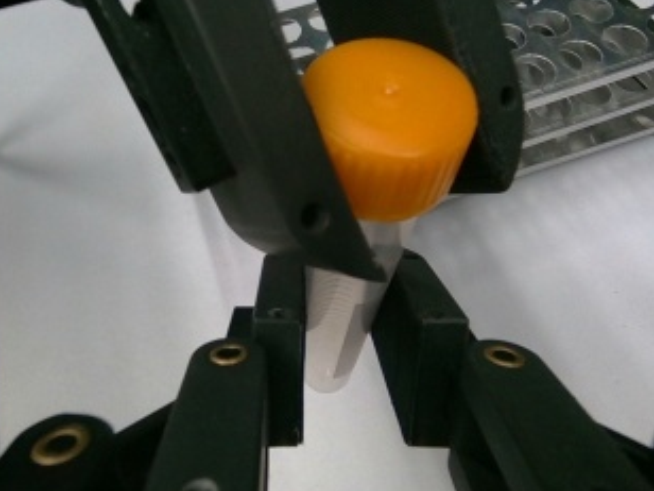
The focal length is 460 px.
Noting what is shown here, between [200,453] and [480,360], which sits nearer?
[200,453]

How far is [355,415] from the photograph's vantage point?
0.696ft

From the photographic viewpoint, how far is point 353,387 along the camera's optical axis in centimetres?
21.8

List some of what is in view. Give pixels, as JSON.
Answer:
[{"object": "clear plastic rack", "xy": [608, 64]}, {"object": "clear plastic tube", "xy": [349, 319]}, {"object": "orange screw cap", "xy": [396, 124]}]

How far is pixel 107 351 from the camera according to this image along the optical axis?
226 millimetres

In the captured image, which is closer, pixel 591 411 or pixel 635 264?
pixel 591 411

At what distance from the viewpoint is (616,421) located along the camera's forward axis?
0.692 feet

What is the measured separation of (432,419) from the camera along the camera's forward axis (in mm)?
78

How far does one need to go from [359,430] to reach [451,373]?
0.15 metres

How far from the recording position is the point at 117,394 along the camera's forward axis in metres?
0.22

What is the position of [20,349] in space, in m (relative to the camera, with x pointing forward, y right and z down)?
(0.226, -0.159, 0.054)

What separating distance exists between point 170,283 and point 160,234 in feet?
0.11

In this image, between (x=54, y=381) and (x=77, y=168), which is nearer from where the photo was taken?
(x=54, y=381)

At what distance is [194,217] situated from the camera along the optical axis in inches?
10.34

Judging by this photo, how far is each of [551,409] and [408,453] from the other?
163 mm

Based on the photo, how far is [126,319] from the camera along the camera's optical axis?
0.767ft

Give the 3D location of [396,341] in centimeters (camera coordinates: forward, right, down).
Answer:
(8.6, 1.2, 1.8)

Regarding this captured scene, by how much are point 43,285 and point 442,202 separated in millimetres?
228
